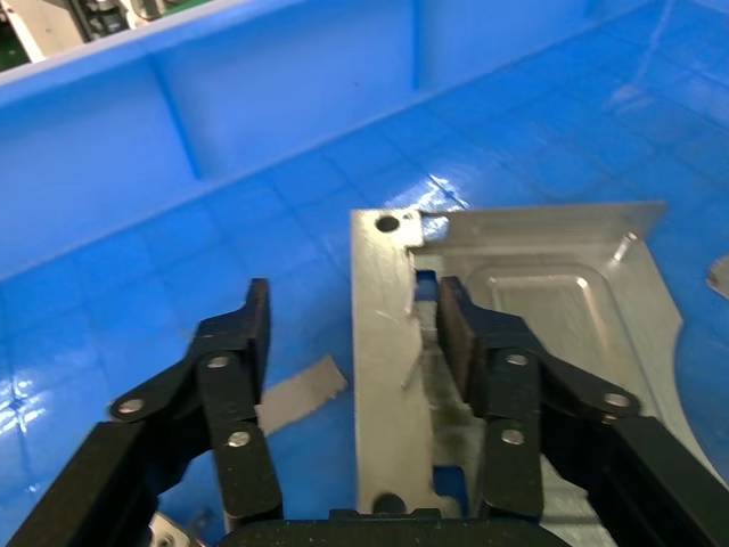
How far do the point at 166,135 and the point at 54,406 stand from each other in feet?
0.556

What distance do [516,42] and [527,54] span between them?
2.2 centimetres

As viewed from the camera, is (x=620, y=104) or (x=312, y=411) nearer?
(x=312, y=411)

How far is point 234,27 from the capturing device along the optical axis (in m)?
0.278

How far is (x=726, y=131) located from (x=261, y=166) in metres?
0.316

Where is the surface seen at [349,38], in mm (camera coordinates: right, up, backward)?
(-11, 154, -325)

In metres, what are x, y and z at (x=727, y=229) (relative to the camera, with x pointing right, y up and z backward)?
(0.206, 0.025, -0.302)

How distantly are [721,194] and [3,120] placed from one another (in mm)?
411

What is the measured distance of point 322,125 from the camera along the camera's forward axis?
359 mm

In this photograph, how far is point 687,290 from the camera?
0.906 feet

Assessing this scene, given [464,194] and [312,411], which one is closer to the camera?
[312,411]

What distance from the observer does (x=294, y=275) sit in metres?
0.291

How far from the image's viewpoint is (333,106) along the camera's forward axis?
0.354 m

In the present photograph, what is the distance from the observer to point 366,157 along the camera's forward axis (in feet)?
1.166

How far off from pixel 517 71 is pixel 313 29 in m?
0.188

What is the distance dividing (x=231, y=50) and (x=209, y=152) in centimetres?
6.7

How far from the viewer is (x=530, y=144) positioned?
35.6 centimetres

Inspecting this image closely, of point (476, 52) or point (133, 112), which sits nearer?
point (133, 112)

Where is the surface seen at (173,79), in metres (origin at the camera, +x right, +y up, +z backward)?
(-0.111, 0.113, -0.278)

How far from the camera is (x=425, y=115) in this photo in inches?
15.09

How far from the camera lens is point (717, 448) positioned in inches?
8.89
